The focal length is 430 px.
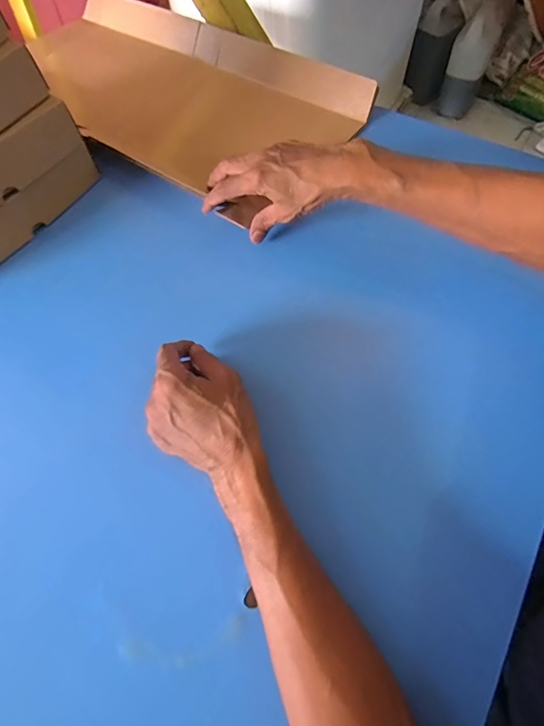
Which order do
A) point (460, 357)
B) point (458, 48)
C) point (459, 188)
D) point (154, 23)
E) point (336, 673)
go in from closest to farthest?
point (336, 673) < point (459, 188) < point (460, 357) < point (154, 23) < point (458, 48)

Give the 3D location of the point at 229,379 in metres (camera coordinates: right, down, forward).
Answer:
(-0.036, 0.014, 0.357)

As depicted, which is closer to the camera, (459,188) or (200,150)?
(459,188)

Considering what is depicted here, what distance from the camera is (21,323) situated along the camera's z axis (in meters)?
0.50

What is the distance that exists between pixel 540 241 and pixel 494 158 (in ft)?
0.82

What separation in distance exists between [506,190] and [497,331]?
0.14 metres

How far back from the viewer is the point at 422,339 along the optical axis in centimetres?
45.3

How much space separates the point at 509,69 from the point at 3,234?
179.6 cm

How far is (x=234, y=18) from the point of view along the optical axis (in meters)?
0.65

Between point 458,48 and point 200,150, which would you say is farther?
point 458,48

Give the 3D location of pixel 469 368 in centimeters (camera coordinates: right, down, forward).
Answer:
(20.3, 0.5, 43.8)

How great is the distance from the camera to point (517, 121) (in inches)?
60.67

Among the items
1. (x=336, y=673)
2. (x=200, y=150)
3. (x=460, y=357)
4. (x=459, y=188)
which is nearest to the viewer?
(x=336, y=673)

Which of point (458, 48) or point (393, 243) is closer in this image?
point (393, 243)

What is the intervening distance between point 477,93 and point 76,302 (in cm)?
170.4

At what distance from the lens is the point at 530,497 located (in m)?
0.38

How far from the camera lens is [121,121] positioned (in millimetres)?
602

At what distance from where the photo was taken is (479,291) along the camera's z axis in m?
0.44

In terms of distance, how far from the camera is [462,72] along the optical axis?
56.26 inches

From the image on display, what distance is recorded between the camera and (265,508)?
0.31 metres

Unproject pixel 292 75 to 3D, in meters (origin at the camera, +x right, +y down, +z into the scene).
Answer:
(0.029, -0.414, 0.601)

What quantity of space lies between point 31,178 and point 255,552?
46.7 centimetres

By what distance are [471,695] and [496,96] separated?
1.86m
